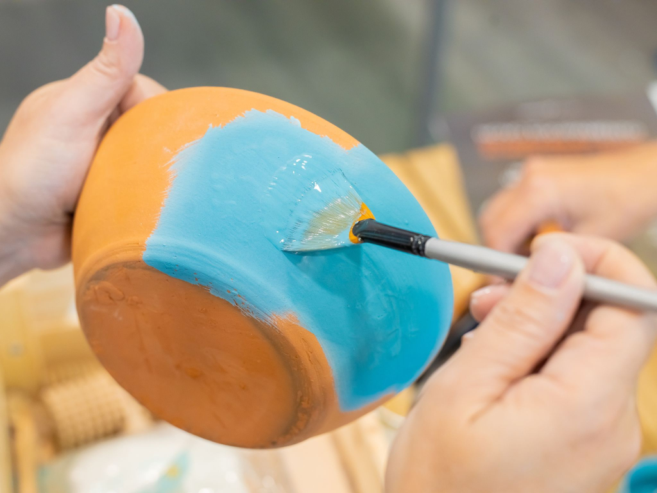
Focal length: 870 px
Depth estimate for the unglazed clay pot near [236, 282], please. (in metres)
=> about 0.317 m
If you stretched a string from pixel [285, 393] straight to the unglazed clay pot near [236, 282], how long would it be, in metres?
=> about 0.055 m
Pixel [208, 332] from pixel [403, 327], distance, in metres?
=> about 0.076 m
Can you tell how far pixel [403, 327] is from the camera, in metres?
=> about 0.341 m
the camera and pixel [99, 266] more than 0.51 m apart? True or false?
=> false
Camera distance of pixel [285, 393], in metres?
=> about 0.345 m
